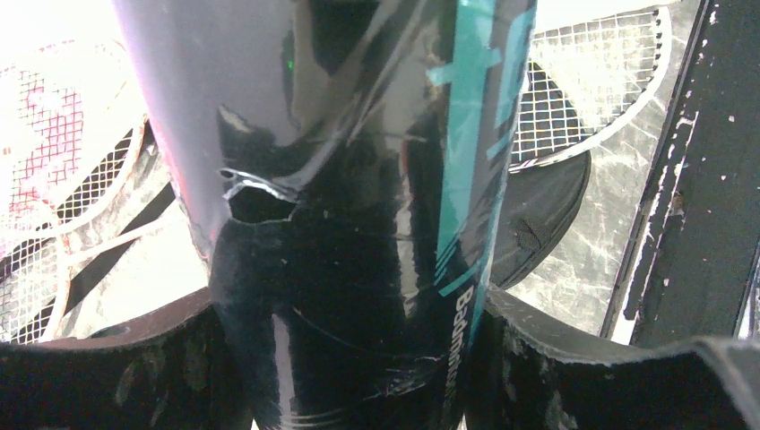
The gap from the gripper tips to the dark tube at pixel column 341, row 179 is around 9.4 centimetres.
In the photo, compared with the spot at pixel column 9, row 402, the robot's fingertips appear higher.
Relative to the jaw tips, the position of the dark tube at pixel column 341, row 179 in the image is higher.
